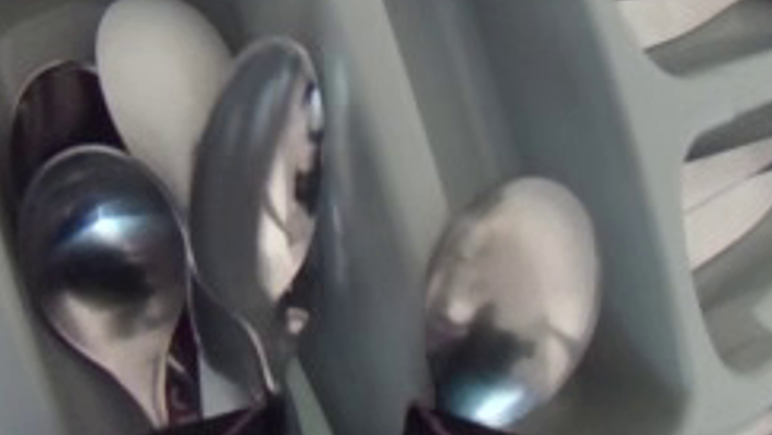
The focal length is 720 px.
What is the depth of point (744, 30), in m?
0.213
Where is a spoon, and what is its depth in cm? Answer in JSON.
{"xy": [96, 233], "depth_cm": 10.3}
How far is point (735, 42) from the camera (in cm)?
21.0
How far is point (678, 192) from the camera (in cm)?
13.0
